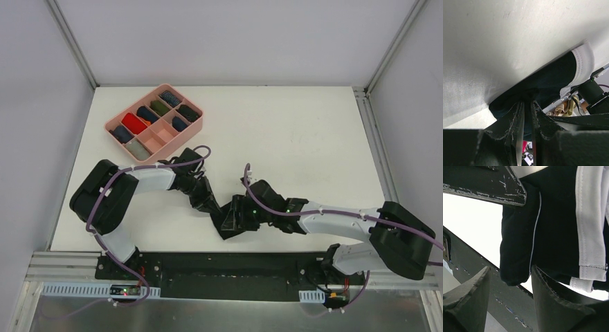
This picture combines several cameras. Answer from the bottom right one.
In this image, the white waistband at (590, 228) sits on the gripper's right.
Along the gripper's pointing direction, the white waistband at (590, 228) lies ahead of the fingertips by 0.011 m.
